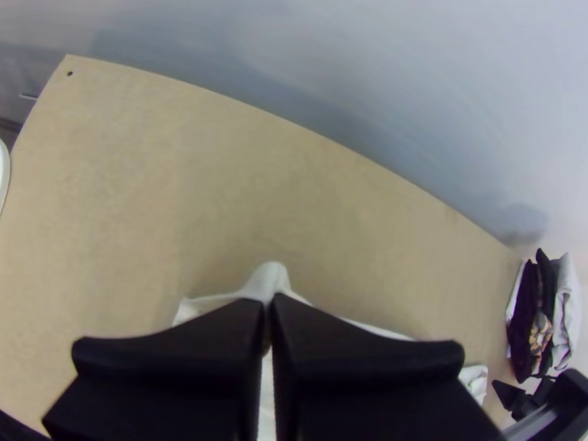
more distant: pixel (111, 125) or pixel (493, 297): pixel (493, 297)
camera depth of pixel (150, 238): 229 mm
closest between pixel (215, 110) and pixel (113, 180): pixel (113, 180)
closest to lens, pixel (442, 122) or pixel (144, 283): pixel (144, 283)
